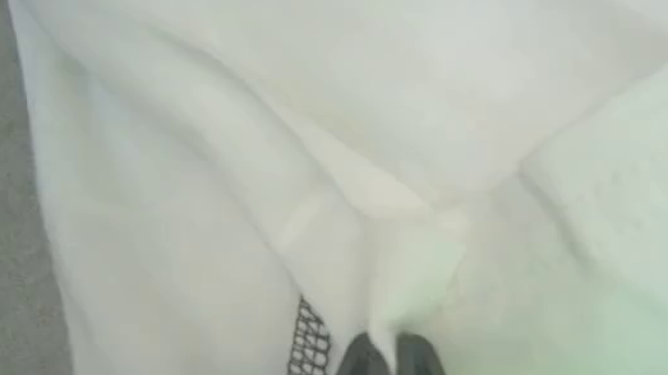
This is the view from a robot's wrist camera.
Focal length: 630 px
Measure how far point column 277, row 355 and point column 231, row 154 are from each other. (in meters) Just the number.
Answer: 0.037
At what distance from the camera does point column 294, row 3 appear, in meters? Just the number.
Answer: 0.122
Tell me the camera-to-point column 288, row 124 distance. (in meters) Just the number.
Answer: 0.115
